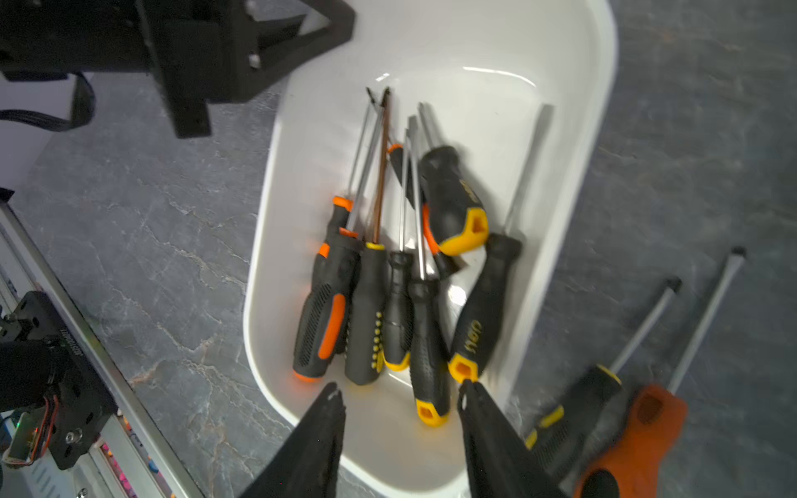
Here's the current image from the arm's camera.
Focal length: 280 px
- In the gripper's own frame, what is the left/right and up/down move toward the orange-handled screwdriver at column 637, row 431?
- Right: 13 cm, down: 7 cm
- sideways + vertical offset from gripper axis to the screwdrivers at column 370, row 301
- Left: 2 cm, down: 3 cm
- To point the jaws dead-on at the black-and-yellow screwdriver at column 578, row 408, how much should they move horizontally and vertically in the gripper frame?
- Right: 11 cm, down: 7 cm
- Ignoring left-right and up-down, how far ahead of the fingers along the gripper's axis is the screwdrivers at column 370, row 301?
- Approx. 9 cm
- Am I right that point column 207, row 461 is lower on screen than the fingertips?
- Yes
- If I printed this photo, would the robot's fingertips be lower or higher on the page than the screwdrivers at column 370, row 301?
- Lower
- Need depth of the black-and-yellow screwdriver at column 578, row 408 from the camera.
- Approx. 17 cm
